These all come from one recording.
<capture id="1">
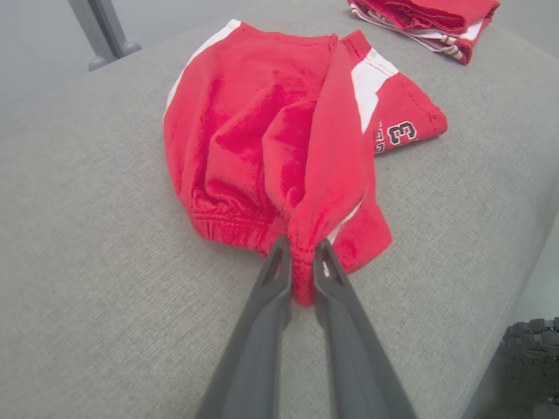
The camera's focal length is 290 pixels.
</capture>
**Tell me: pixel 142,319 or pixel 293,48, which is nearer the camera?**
pixel 142,319

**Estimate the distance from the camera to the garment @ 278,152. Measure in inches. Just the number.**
6.9

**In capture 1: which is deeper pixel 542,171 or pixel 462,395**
pixel 542,171

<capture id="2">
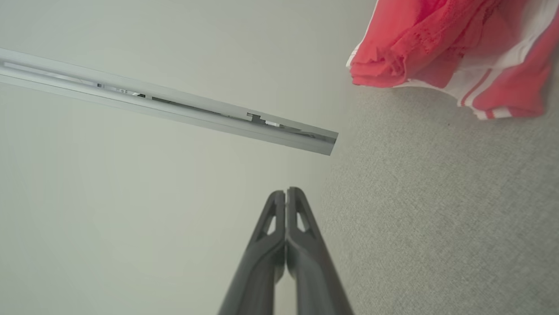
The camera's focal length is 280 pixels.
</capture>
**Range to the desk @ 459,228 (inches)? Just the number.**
6.7

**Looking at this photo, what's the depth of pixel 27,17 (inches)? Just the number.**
23.0

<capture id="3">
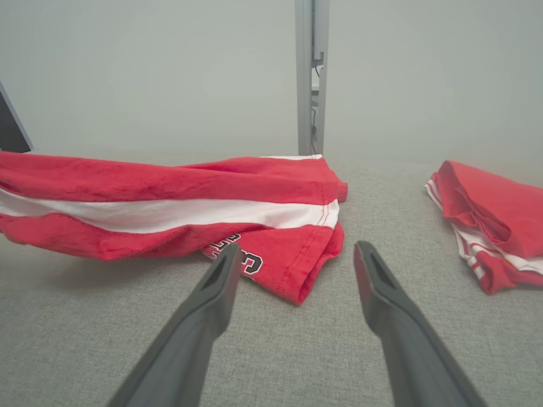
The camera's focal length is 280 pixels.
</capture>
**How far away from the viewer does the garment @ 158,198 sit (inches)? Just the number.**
9.1

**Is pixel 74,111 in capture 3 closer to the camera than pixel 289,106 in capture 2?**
no

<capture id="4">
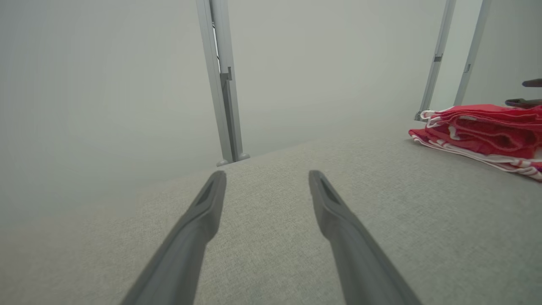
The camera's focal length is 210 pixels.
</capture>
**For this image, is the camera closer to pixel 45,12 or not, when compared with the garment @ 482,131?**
no

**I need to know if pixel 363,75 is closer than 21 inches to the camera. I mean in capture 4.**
no

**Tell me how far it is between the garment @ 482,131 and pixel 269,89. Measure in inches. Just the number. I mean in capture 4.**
19.3

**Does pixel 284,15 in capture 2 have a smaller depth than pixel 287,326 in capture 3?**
no

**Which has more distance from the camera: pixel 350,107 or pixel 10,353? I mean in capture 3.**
pixel 350,107

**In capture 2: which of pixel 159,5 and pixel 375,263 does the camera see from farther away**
pixel 159,5

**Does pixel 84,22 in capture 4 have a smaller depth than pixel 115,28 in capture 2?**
yes

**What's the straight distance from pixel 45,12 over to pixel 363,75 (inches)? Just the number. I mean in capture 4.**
34.2

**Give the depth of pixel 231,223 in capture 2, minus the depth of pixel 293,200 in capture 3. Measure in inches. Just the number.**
21.4

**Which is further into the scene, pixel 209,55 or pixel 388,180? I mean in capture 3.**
pixel 209,55

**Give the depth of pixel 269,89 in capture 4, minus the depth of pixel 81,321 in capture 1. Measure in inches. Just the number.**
17.5

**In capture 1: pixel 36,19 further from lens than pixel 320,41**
yes

